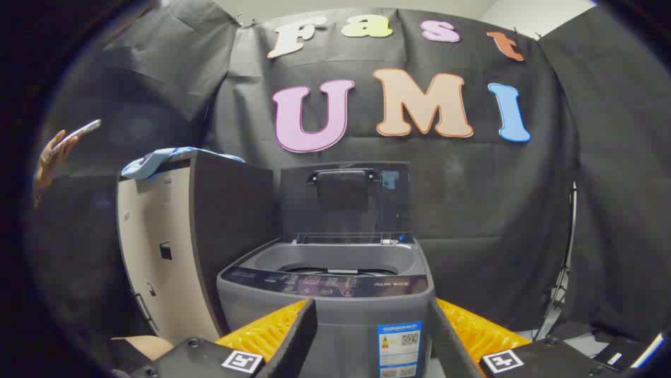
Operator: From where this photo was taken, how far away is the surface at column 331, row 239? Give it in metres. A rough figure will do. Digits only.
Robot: 0.60
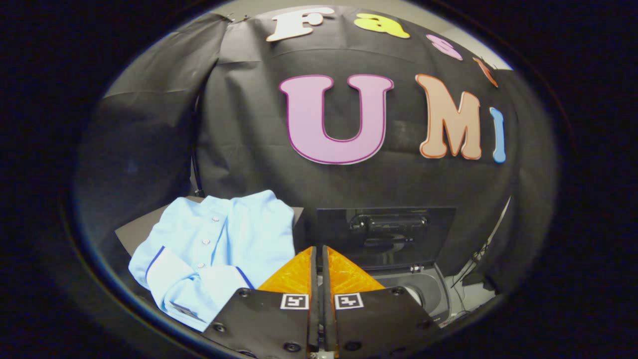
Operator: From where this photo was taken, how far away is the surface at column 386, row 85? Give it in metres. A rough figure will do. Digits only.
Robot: 0.35
